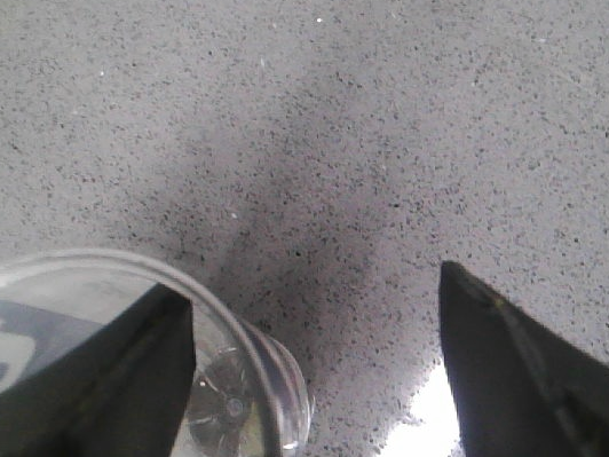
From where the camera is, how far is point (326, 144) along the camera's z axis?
32.1 cm

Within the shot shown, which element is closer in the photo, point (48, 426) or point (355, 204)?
point (48, 426)

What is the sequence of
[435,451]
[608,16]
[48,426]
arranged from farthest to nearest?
[608,16]
[435,451]
[48,426]

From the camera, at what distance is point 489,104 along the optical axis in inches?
12.49

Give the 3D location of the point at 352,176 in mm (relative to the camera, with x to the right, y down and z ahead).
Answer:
(27, -29, 317)

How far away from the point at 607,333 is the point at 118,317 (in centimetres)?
27.3

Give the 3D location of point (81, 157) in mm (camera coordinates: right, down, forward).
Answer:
(-131, -42, 332)

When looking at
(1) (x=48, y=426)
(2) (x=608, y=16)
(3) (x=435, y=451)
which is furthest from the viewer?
(2) (x=608, y=16)

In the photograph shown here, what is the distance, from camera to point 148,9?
0.34 metres

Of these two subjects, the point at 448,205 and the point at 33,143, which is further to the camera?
the point at 33,143

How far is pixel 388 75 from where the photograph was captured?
0.33m

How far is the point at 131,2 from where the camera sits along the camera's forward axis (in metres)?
0.34

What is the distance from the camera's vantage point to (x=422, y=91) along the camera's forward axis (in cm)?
32.1

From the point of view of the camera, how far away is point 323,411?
29.9cm

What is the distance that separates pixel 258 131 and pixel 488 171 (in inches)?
5.23

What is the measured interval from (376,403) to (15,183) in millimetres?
239

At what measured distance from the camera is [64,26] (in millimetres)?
345

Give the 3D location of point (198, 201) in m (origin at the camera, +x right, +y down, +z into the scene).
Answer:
(-0.061, -0.016, 0.322)

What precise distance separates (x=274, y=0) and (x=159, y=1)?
0.235ft

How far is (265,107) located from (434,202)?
11.3 cm

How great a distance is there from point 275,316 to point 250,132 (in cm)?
10.6

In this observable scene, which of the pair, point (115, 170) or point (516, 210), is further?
point (115, 170)

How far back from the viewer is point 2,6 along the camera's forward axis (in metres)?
0.35
